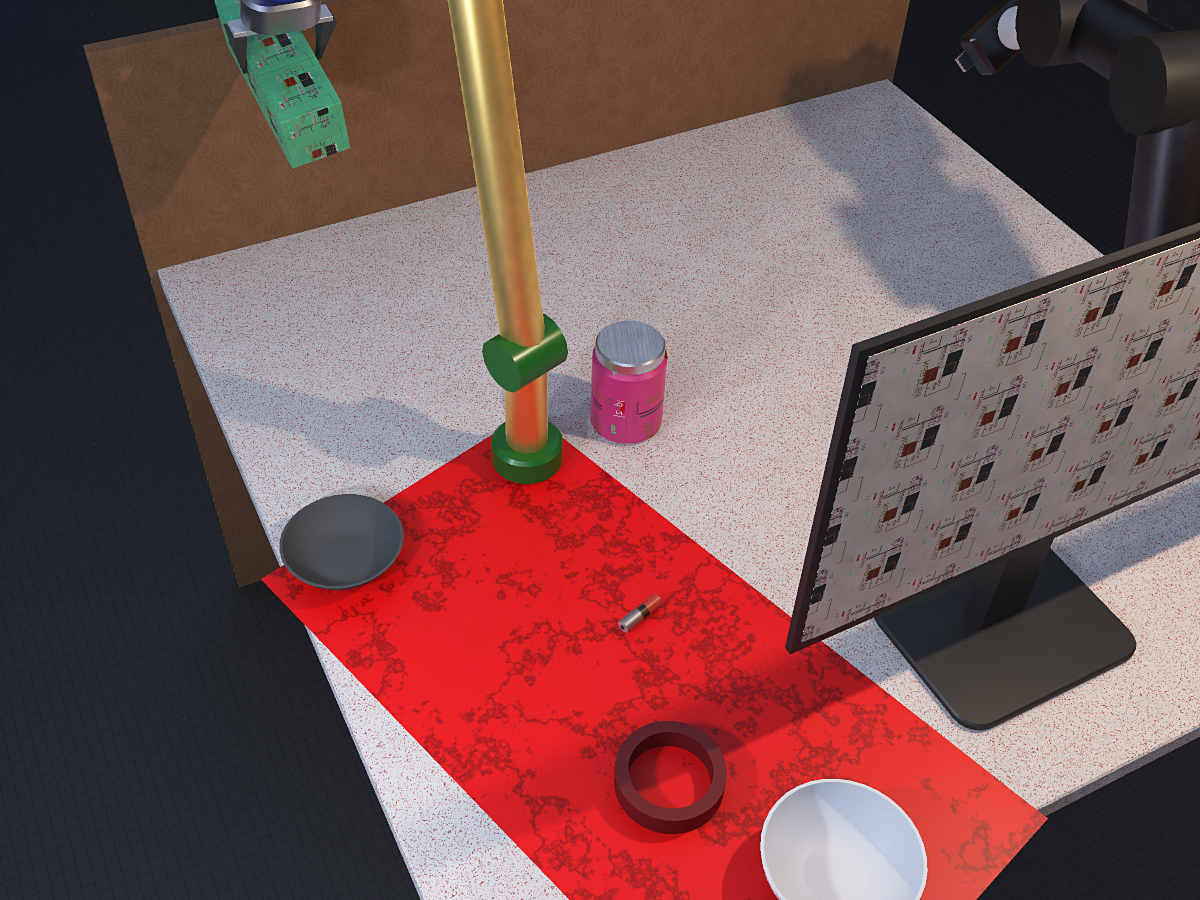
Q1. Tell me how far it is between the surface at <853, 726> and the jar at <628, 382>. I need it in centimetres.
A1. about 43 centimetres

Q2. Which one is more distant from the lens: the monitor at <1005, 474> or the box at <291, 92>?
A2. the box

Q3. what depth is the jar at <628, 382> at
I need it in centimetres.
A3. about 138 centimetres

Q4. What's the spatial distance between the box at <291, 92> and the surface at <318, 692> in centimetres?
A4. about 99 centimetres

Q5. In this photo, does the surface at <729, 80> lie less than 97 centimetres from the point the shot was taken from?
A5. no

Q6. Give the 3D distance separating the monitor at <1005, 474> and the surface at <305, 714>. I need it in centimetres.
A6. about 125 centimetres

